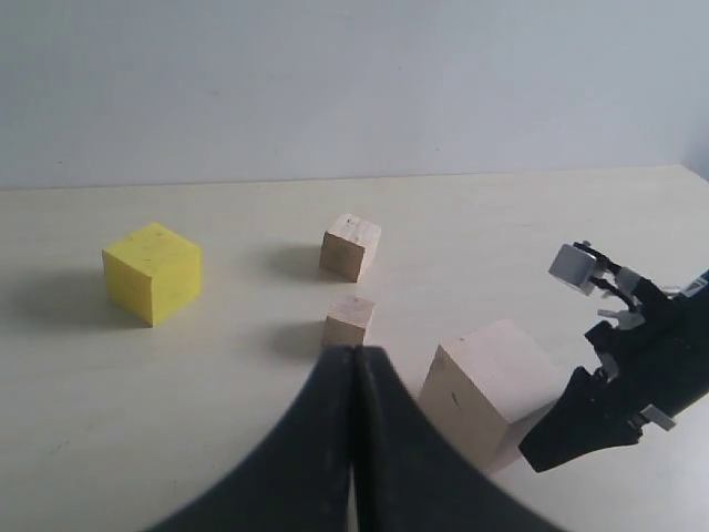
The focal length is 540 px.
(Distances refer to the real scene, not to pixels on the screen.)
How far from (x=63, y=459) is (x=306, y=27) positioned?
1.579 feet

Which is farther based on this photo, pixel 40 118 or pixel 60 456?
pixel 40 118

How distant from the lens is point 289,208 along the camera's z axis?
68.9 centimetres

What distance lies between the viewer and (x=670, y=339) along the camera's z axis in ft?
1.04

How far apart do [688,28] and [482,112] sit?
1.098ft

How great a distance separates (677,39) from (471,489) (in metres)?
0.94

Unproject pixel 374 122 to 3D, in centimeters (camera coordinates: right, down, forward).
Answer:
(3.1, -16.0, 73.2)

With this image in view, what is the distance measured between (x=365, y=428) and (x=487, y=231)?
666 millimetres

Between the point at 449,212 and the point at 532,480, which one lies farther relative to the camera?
the point at 449,212

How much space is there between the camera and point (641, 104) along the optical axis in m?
0.88

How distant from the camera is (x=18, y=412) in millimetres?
412

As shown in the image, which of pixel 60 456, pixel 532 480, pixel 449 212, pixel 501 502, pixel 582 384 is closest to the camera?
pixel 501 502

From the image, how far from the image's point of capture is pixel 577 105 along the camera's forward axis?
2.749 feet

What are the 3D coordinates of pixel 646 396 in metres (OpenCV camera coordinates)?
(0.172, 0.091, 0.323)

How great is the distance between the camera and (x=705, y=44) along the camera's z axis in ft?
2.77

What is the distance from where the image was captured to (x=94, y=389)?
43.8 cm

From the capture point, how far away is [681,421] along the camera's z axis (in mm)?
518

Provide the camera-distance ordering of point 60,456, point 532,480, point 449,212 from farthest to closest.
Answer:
point 449,212 → point 532,480 → point 60,456

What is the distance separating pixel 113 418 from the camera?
0.42 m

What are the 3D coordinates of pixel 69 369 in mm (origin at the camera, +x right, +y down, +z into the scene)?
(-231, 105, 449)

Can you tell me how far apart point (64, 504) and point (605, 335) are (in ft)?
1.21

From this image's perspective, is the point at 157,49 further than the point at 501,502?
Yes

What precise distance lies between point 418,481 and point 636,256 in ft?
2.52
